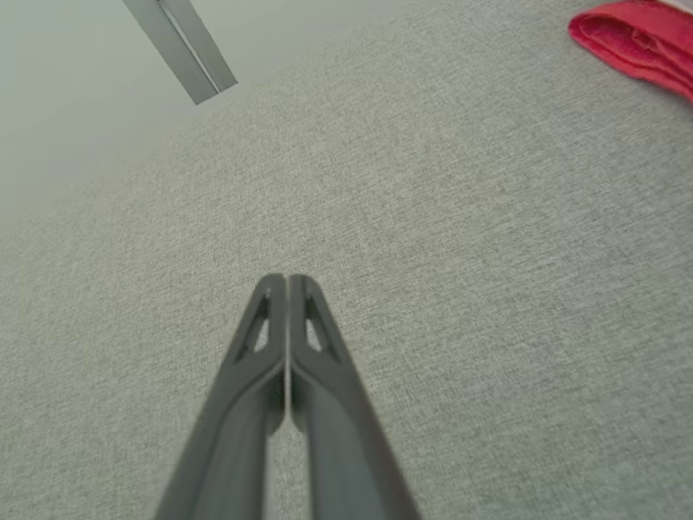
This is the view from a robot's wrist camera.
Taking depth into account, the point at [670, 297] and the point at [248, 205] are 190 millimetres apart.
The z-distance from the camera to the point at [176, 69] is 679 millimetres.
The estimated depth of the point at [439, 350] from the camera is 183 millimetres.
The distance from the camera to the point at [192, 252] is 263 millimetres.
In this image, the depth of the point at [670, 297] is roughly 169 millimetres.
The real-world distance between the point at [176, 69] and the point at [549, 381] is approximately 675 millimetres.
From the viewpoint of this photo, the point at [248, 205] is 271 millimetres away.
